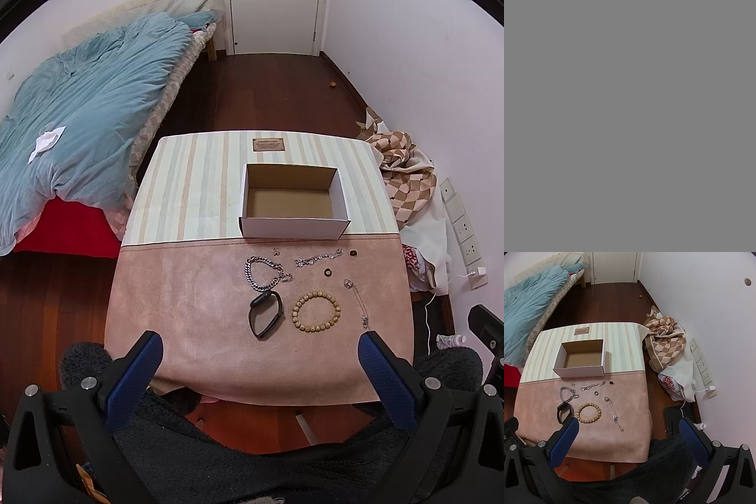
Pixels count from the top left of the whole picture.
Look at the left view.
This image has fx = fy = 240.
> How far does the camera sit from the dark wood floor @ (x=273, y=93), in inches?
~55.1 inches
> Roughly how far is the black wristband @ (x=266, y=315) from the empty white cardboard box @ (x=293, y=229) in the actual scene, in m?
~0.151 metres
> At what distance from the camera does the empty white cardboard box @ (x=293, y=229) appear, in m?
~0.400 metres
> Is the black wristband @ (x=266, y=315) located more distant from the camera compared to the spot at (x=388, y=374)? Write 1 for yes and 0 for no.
1
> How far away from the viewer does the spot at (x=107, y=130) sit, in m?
~0.432 metres
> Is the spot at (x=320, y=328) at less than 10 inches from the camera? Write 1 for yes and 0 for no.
0
